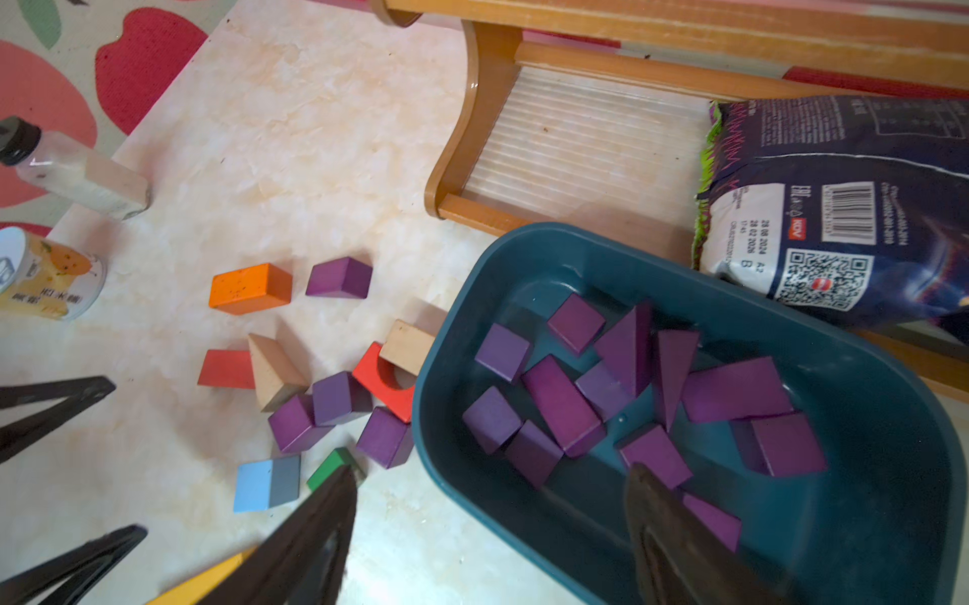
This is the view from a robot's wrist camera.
(1) Please report the distance between the fingertips and the dark teal storage bin at column 435, row 419. Round it. Answer in a sentence.
Solution: From the end effector fingertips to the dark teal storage bin at column 435, row 419 it is 5 inches.
(2) After going 9 inches forward, am I still short of the snack bag at column 839, row 210?
Solution: nope
(3) Exercise: find the lateral displacement from the fingertips to the snack bag at column 839, row 210. Round it. Answer in a sentence.
Solution: With respect to the gripper tips, the lateral displacement of the snack bag at column 839, row 210 is 7 inches right.
